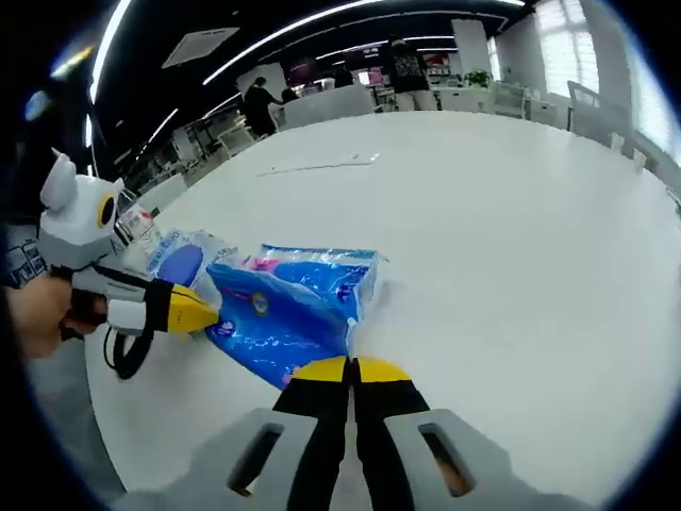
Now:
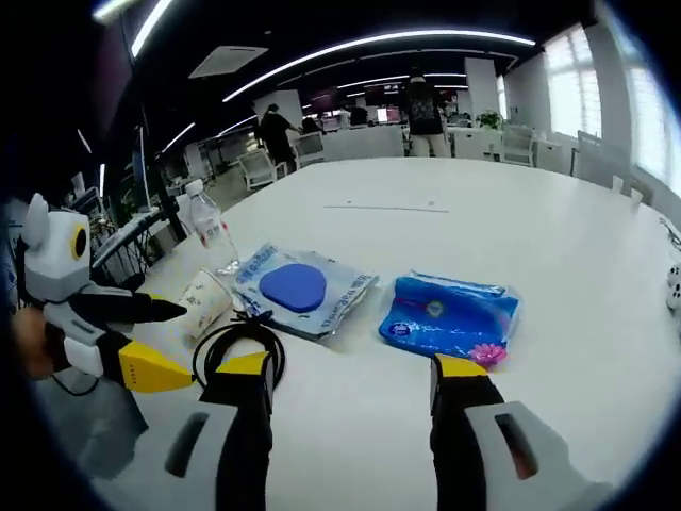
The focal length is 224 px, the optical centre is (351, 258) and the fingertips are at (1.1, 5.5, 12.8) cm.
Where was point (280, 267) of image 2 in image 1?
[174, 251]
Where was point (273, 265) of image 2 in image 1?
[172, 250]
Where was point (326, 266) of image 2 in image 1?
[206, 243]
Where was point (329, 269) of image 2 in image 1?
[207, 246]
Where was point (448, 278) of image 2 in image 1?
[309, 247]
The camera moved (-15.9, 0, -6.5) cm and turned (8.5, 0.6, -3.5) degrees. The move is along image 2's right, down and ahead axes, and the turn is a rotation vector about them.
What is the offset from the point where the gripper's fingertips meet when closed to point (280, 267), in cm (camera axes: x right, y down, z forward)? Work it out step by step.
Match in image 1: (174, 251)
Lens distortion: too large to triangulate
Depth ≈ 33.1 cm
Right of the camera ≈ -10.8 cm
Down from the camera ≈ 1.3 cm
Offset = (right, down, depth) - fingertips = (-10.8, 1.3, 33.1) - (1.1, 5.5, 12.8) = (-11.9, -4.2, 20.3) cm
Between the fingers? no
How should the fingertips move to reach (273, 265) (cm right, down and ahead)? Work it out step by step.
Match in image 1: (172, 250)
Lens distortion: too large to triangulate
Depth ≈ 34.0 cm
Right of the camera ≈ -12.2 cm
Down from the camera ≈ 1.1 cm
Offset = (right, down, depth) - fingertips = (-12.2, 1.1, 34.0) - (1.1, 5.5, 12.8) = (-13.3, -4.4, 21.2) cm
Between the fingers? no
